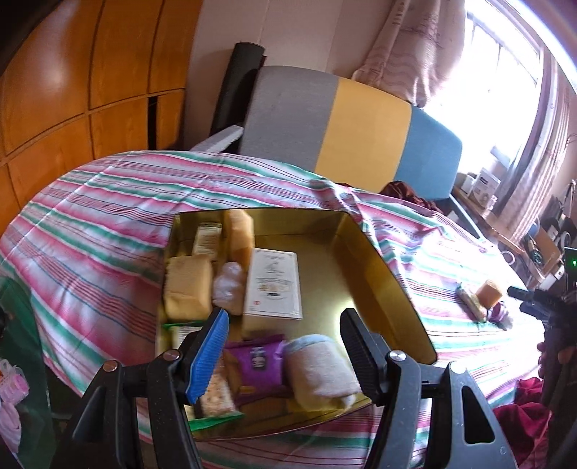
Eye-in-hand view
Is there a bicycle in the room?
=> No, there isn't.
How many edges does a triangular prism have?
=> A triangular prism has nine edges.
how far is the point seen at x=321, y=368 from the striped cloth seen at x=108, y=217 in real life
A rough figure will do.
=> around 417 mm
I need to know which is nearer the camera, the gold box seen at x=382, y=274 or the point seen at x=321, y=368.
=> the point seen at x=321, y=368
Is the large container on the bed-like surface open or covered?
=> It is open at the top, so its contents are visible.
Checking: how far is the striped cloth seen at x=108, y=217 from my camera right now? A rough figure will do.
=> around 312 mm
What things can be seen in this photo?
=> There are black gripper fingers, an open container of packets and bundles, a striped cloth, a chair with a multicoloured back, wooden panels, curtains and a bright window.
